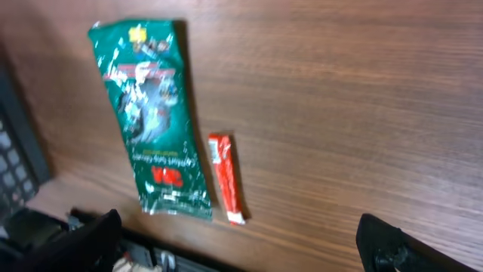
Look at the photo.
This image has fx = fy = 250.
1. If a banner gradually covered the image from the top down, which of the red packet at x=219, y=140 or the green packet at x=136, y=47 would be hidden first?
the green packet
2. Starting above the green packet at x=136, y=47, does the gripper need to move right in the image to reach the red packet at x=219, y=140?
yes
3. After the red packet at x=219, y=140 and the green packet at x=136, y=47 trade places, the red packet at x=219, y=140 ends up on which side of where it started in the image, left or right?
left
